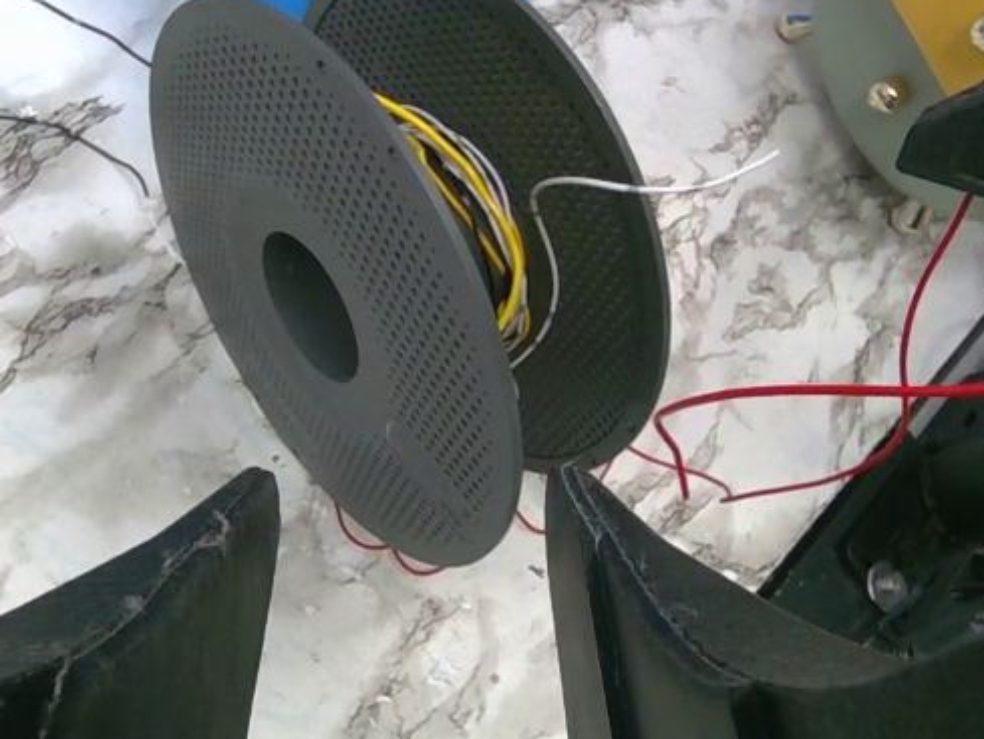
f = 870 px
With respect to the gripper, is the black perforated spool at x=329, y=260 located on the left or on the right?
left

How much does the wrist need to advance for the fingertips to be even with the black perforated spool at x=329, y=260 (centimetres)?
11.2 centimetres

